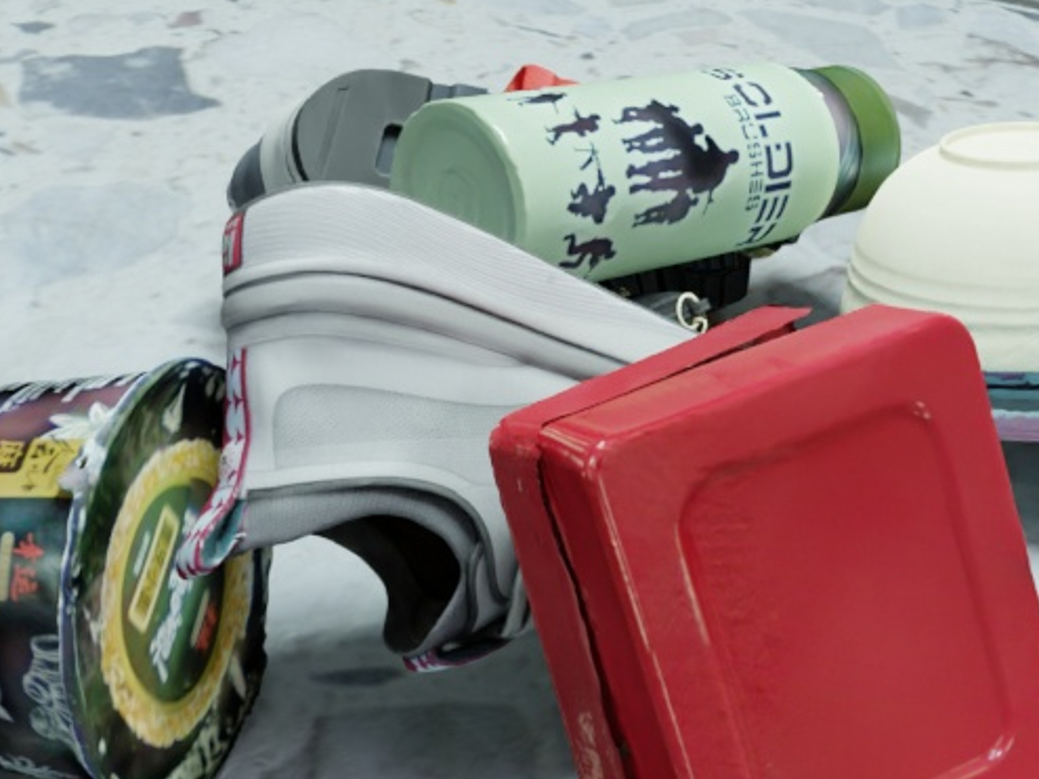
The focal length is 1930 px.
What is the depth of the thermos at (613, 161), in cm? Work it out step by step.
Edge pixels: (387, 186), (899, 128)
Real size parallel to the image plane ≈ 20.7 cm
Size in the image = sqrt((899 - 387)^2 + (186 - 128)^2) = 515 px
Distance = focal length * real size / size in the image = 1930 * 20.7 / 515 = 77.6 cm
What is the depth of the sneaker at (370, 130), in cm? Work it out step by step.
Edge pixels: (247, 150), (750, 282)
Real size parallel to the image plane ≈ 22.3 cm
Size in the image = sqrt((750 - 247)^2 + (282 - 150)^2) = 520 px
Distance = focal length * real size / size in the image = 1930 * 22.3 / 520 = 82.8 cm
